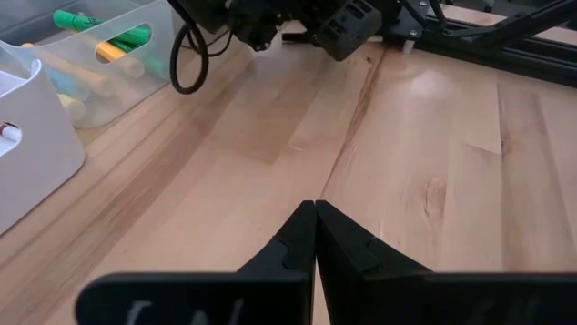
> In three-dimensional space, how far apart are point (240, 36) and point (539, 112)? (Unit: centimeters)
32.7 cm
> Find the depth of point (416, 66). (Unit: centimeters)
36.5 cm
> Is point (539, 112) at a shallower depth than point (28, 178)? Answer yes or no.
No
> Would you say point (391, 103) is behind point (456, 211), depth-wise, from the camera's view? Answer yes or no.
Yes
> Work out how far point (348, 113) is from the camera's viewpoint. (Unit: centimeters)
30.1 cm
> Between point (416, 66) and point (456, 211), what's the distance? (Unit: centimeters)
21.0 cm
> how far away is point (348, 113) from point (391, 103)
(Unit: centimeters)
5.4 cm
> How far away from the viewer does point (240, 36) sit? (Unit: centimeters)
27.8 cm
